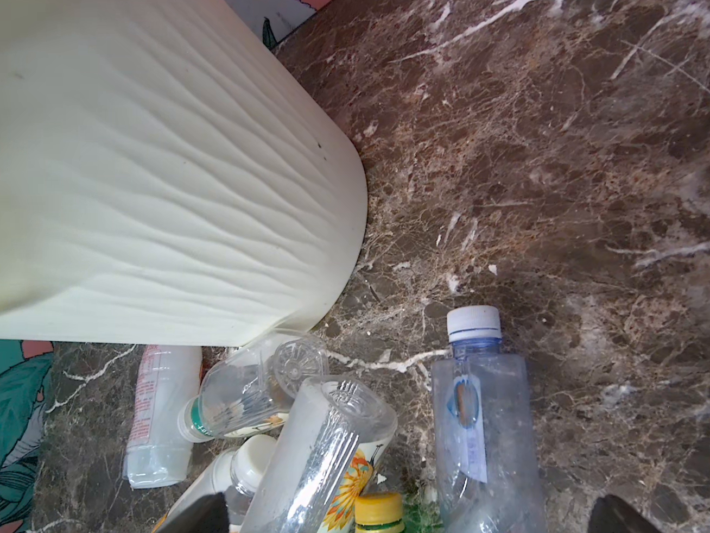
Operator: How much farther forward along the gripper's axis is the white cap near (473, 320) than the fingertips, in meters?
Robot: Measured along the approach axis, the fingertips are short of the white cap near (473, 320) by 0.124 meters.
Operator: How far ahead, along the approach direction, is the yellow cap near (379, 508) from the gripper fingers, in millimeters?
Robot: The forward offset of the yellow cap near (379, 508) from the gripper's fingertips along the tool axis is 84 millimeters.
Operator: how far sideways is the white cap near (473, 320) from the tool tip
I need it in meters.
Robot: The lateral offset of the white cap near (473, 320) from the gripper fingertips is 0.038 meters to the right.
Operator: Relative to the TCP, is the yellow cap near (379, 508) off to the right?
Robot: no
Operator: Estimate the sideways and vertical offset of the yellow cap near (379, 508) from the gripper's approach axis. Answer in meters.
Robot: The alignment correction needed for the yellow cap near (379, 508) in gripper coordinates is 0.017 meters to the left and 0.115 meters down.
